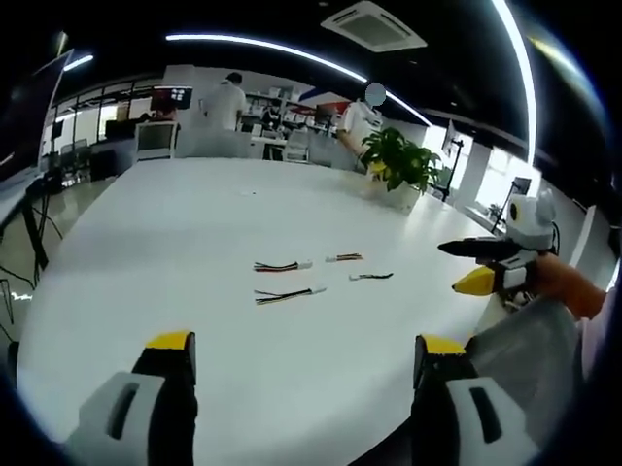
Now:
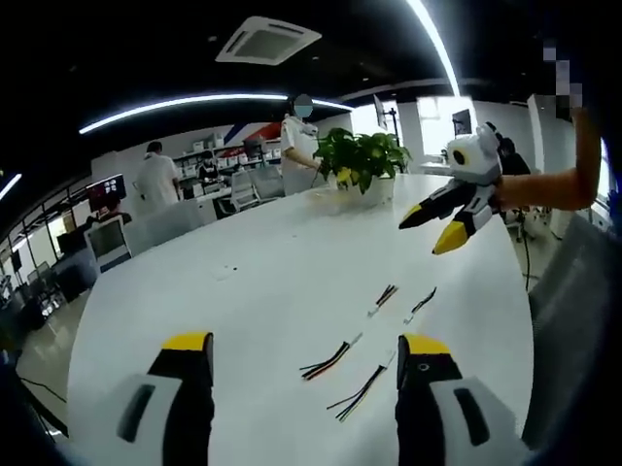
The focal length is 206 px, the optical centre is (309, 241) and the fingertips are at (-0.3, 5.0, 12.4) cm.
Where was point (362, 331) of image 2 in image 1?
[313, 262]
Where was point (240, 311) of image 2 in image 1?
[240, 220]
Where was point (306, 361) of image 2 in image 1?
[262, 261]
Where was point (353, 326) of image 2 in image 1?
[309, 259]
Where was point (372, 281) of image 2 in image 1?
[347, 244]
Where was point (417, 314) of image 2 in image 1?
[364, 280]
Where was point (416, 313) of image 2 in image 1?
[363, 279]
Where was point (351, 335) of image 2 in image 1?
[303, 260]
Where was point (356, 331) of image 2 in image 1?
[308, 259]
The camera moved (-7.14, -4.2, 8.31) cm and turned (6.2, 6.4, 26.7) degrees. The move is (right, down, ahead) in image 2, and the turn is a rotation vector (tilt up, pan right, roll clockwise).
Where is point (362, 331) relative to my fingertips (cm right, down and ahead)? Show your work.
Same point in image 1: (313, 262)
Lens distortion: too large to triangulate
Estimated depth ≈ 24.3 cm
Right of the camera ≈ 6.9 cm
Down from the camera ≈ 11.7 cm
From the fingertips = (right, down, depth) − fingertips = (6.9, 11.7, 24.3) − (-0.3, 5.0, 12.4) = (7.2, 6.7, 11.9) cm
Between the fingers? no
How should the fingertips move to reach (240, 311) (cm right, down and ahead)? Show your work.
Same point in image 1: (240, 220)
Lens distortion: too large to triangulate
Estimated depth ≈ 31.5 cm
Right of the camera ≈ -11.6 cm
Down from the camera ≈ 11.7 cm
From the fingertips = (right, down, depth) − fingertips = (-11.6, 11.7, 31.5) − (-0.3, 5.0, 12.4) = (-11.3, 6.7, 19.1) cm
Between the fingers? no
